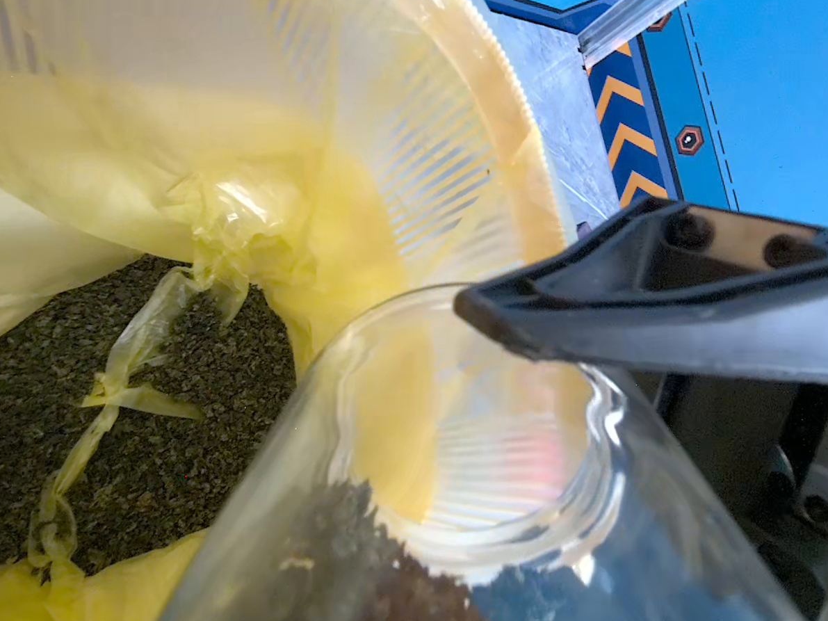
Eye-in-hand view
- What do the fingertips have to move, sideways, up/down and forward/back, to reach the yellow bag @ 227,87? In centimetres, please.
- 9.7cm to the left, 7.9cm up and 13.9cm forward in the hand's frame.
